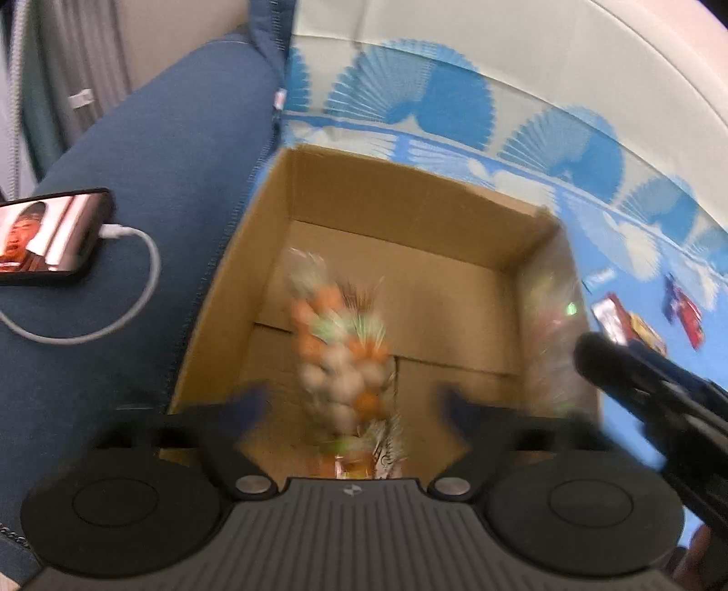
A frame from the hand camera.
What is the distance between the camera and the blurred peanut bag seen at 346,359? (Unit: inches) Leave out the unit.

5.6

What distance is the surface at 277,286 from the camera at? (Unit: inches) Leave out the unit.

12.5

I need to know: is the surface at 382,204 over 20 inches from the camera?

no

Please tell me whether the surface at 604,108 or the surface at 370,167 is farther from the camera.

surface at 604,108

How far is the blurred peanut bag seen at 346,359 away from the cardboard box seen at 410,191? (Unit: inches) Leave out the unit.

8.6

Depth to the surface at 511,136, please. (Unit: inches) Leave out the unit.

18.2

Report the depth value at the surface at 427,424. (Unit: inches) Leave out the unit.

10.8

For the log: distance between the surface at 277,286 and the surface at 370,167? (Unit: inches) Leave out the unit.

5.6

